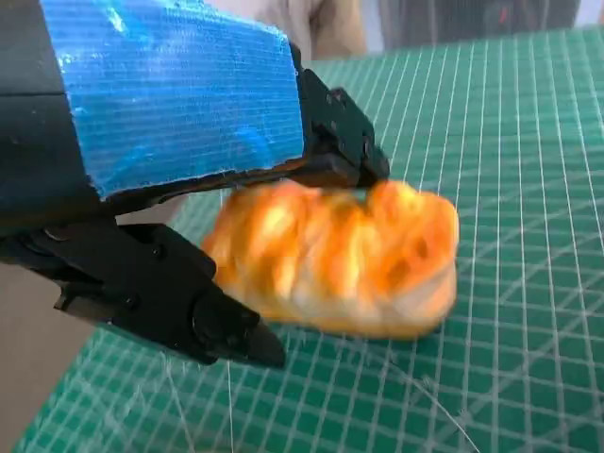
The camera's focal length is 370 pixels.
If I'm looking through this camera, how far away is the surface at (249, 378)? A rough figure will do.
The surface at (249, 378) sits about 157 millimeters away.
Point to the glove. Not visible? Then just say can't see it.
can't see it
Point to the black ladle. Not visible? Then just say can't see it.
can't see it
